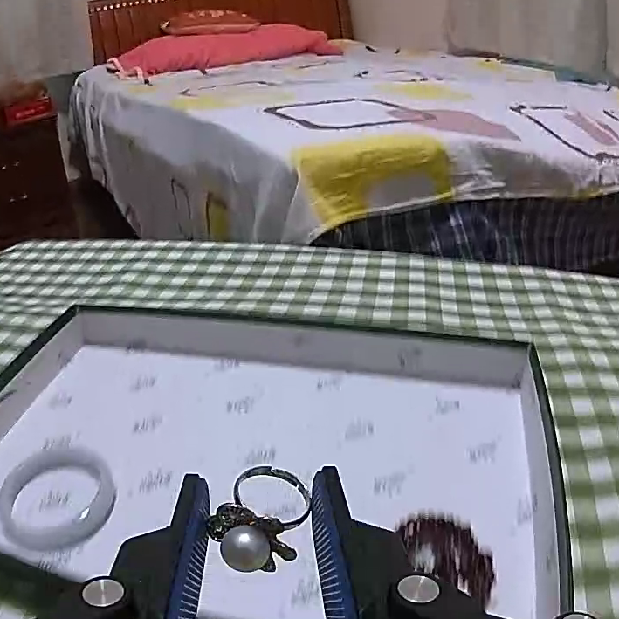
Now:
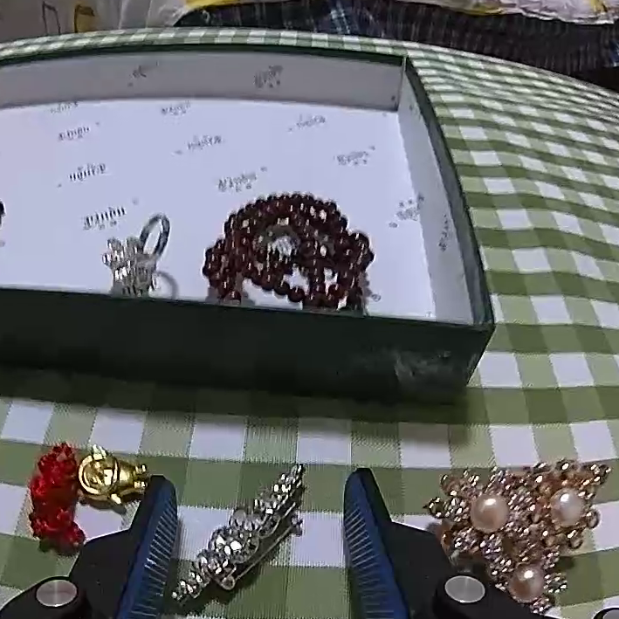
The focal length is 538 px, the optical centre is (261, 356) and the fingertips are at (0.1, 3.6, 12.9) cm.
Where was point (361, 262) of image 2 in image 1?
[486, 586]
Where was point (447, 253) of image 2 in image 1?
[550, 575]
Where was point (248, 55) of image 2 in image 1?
[395, 337]
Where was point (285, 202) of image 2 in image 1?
[431, 526]
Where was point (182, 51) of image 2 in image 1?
[338, 329]
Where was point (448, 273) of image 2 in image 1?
[550, 594]
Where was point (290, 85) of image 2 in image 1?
[429, 365]
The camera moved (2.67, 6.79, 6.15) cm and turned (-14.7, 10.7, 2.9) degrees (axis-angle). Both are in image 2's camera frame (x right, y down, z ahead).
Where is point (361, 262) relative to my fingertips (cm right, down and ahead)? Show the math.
Match in image 1: (486, 586)
Lens distortion: too large to triangulate
Depth: about 17.9 cm
Right of the camera = (x - centre x) * depth / focal length = (361 - 261) * 17.9 / 538 = 3.3 cm
Down from the camera = (y - centre y) * depth / focal length = (262 - 356) * 17.9 / 538 = -3.1 cm
Offset = (right, down, depth) - fingertips = (3.3, -3.1, 17.9) - (0.1, 3.6, 12.9) = (3.2, -6.7, 5.0) cm
Between the fingers? no
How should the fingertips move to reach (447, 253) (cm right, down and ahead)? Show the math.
Match in image 1: (550, 575)
Lens distortion: too large to triangulate
Depth: about 17.0 cm
Right of the camera: about 6.2 cm
Down from the camera: about -3.5 cm
Offset = (right, down, depth) - fingertips = (6.2, -3.5, 17.0) - (0.1, 3.6, 12.9) = (6.1, -7.1, 4.1) cm
Between the fingers? no
